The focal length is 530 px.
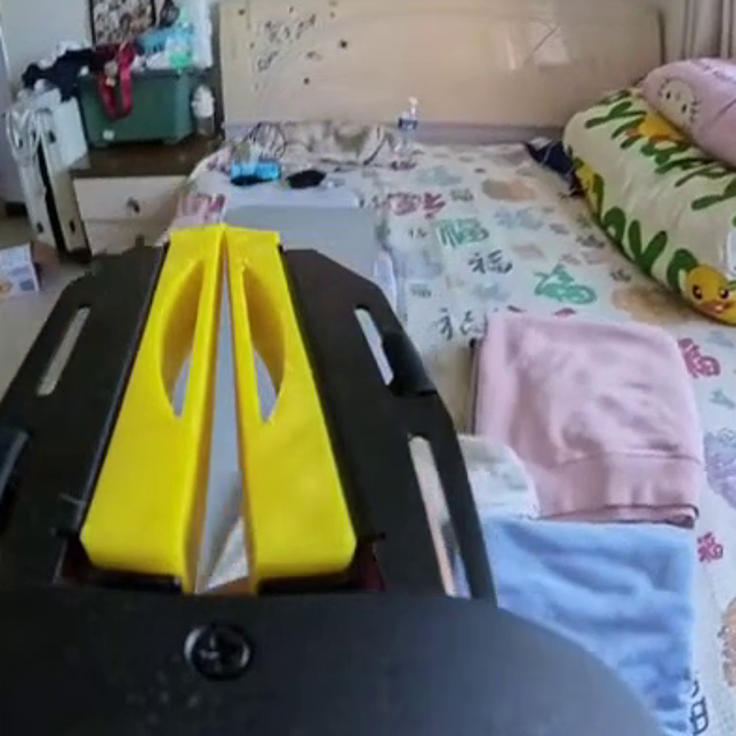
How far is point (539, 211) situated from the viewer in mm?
1955

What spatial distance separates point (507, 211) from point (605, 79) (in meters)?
1.39

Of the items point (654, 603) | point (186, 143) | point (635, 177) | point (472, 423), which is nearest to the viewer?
point (654, 603)

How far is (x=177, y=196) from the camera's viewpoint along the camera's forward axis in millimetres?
2243

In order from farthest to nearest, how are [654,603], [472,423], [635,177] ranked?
[635,177] > [472,423] > [654,603]

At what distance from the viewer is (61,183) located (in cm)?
227.7

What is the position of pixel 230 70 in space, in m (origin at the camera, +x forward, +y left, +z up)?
(2.427, 0.683, 1.559)

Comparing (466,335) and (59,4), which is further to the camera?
(59,4)

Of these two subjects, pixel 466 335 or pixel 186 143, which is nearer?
pixel 466 335

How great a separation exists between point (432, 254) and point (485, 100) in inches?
56.44

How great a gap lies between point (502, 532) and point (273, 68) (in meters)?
2.55

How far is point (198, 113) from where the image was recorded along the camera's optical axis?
2406mm

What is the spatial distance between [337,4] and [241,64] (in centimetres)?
60.5

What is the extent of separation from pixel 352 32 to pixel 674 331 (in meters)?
2.08

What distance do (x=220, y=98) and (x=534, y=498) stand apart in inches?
99.94

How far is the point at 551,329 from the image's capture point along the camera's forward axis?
1132mm

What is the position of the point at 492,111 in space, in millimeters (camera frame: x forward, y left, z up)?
(2612, -720, 1309)

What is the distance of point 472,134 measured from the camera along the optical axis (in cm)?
266.0

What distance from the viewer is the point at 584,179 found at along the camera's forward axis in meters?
1.98

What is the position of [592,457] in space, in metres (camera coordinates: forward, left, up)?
(0.892, -0.383, -0.160)

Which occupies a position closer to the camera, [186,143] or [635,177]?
[635,177]

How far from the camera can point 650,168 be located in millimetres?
1645

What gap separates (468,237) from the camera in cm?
176.3
